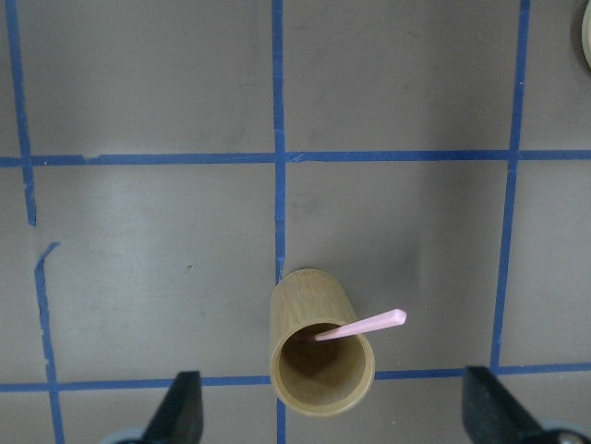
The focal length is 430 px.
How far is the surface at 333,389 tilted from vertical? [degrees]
1
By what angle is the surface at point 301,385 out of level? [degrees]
90
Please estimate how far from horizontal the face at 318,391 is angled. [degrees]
90
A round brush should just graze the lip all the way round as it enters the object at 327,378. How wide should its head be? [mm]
76
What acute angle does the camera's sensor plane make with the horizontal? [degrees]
12
